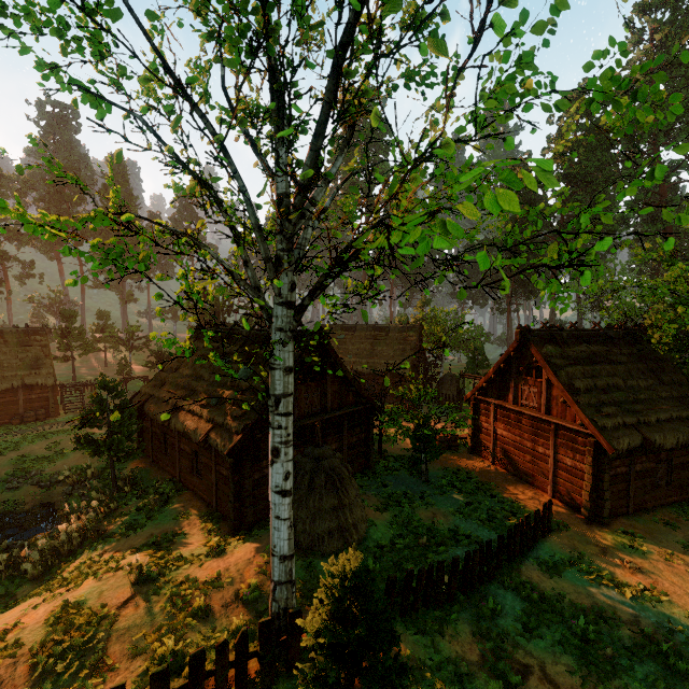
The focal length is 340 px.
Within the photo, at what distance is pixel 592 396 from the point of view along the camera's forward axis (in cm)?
1511

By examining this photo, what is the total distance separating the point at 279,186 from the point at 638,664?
546 inches

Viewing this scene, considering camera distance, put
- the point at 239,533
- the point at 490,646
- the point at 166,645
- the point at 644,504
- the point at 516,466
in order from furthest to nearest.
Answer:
1. the point at 516,466
2. the point at 644,504
3. the point at 239,533
4. the point at 490,646
5. the point at 166,645

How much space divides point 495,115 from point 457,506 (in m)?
15.5

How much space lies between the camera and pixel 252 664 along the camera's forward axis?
7.52 metres

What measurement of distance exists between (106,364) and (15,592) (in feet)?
157

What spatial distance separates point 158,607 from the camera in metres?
8.84

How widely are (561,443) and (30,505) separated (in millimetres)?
26903

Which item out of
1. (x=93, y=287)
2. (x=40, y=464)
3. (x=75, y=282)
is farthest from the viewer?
(x=93, y=287)

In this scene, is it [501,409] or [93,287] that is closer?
[501,409]

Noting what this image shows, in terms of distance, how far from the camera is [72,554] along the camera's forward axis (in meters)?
13.5

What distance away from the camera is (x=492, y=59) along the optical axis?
5211mm

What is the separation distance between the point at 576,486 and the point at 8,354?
137 feet

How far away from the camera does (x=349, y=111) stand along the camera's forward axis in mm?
5809

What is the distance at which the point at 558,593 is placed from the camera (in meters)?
10.5

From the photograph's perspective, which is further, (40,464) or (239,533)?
(40,464)

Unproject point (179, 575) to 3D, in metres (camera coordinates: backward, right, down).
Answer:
(-10.09, -4.84, 6.76)

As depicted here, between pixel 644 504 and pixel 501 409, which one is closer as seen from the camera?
pixel 644 504

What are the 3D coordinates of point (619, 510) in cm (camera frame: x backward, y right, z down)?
(-1462, 1168, 706)

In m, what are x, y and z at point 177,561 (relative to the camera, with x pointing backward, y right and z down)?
(-10.72, -5.21, 6.75)

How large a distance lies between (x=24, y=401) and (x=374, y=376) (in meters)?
30.9

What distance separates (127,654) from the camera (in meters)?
7.74

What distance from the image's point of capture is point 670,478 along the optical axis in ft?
51.0
